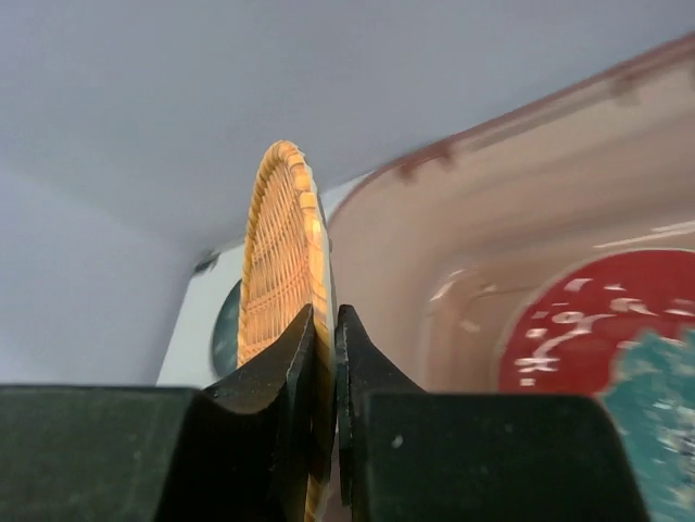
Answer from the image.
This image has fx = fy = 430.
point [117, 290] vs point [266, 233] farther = Point [117, 290].
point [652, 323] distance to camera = 30.7cm.
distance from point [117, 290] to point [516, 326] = 87.0cm.
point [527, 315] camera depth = 37.7cm.
